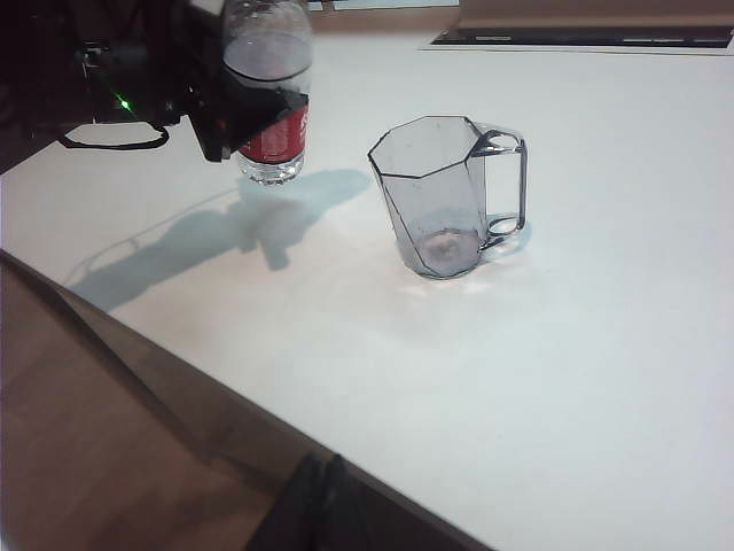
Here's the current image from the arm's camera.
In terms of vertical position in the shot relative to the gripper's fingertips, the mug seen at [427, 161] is further up.
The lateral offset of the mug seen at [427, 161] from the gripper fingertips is 0.043 m right.
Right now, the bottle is 0.354 m from the gripper tips.
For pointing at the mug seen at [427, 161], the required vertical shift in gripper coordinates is down.
